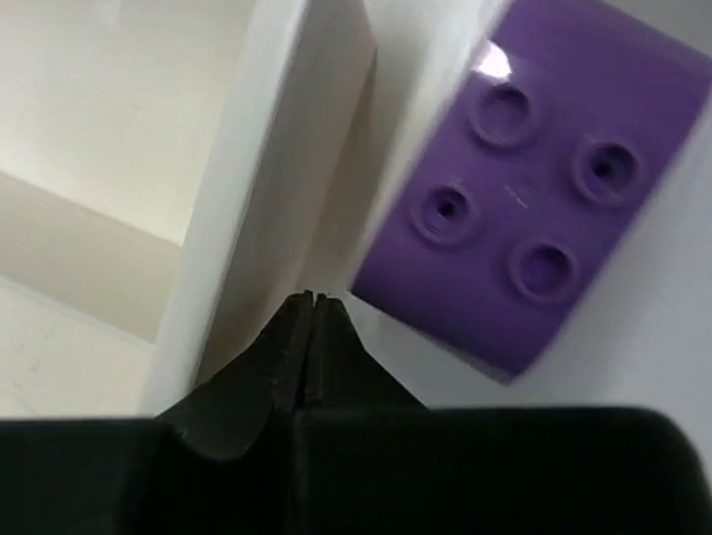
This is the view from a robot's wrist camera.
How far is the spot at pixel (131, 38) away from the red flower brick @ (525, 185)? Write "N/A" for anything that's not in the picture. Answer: N/A
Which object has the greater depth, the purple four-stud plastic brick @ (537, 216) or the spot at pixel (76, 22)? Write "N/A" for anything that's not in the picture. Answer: The spot at pixel (76, 22) sits farther back.
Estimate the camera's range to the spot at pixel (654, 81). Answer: About 89 mm.
